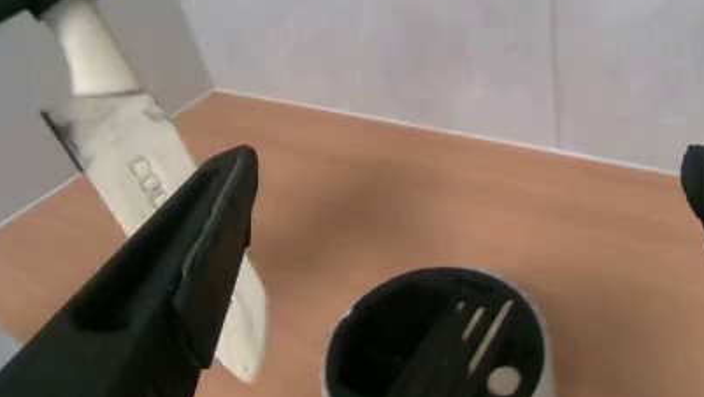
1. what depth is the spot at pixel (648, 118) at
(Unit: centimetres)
~69.0 centimetres
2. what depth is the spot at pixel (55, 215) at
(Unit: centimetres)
~107.8 centimetres
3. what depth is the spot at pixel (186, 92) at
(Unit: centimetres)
~122.1 centimetres
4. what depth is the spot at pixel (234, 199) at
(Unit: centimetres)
~11.1 centimetres
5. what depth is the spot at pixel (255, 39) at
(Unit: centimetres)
~112.2 centimetres
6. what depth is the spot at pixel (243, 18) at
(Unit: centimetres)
~111.0 centimetres
